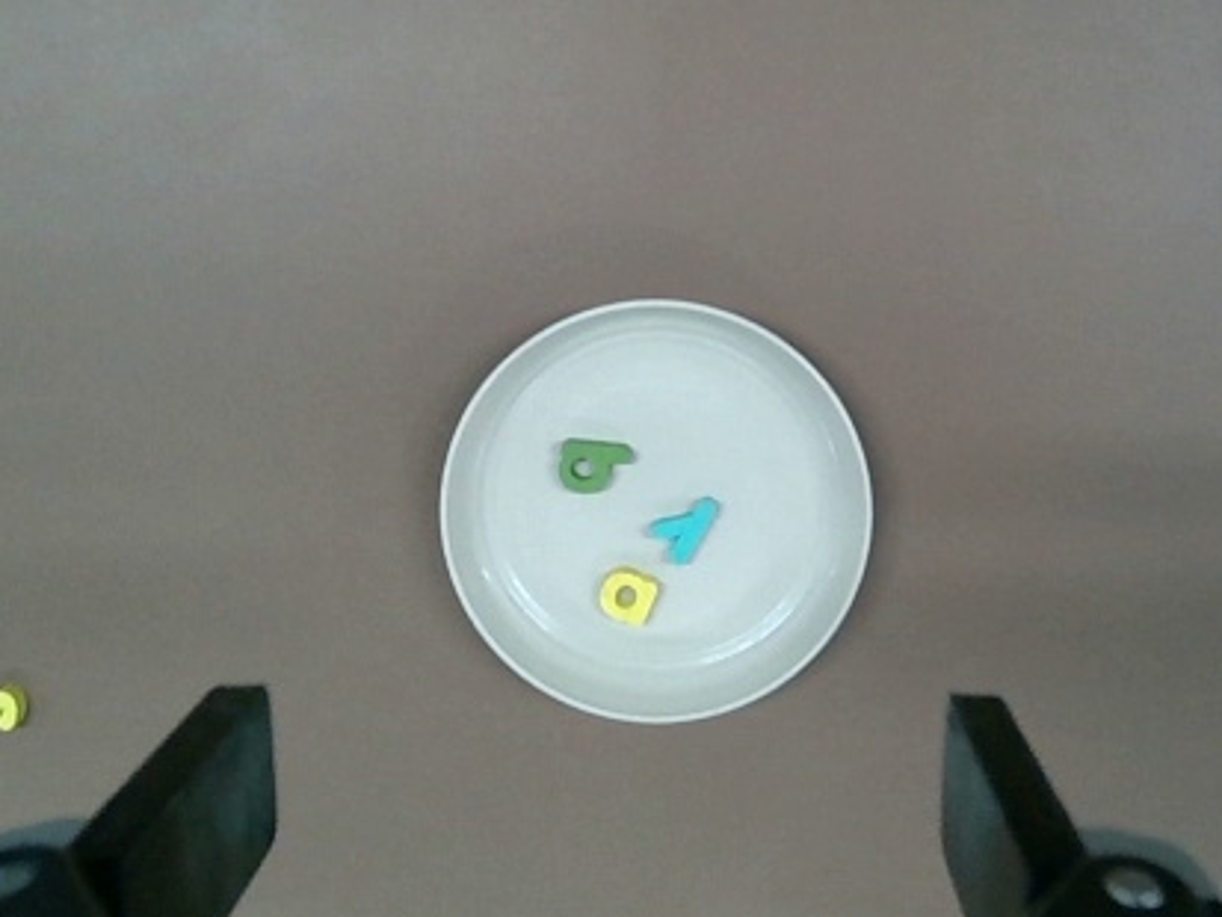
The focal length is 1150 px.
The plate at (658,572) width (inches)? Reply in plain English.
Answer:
The width across the plate at (658,572) works out to 7.8 inches.
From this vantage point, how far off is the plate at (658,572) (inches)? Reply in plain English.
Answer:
The depth at the plate at (658,572) is 21.6 inches.
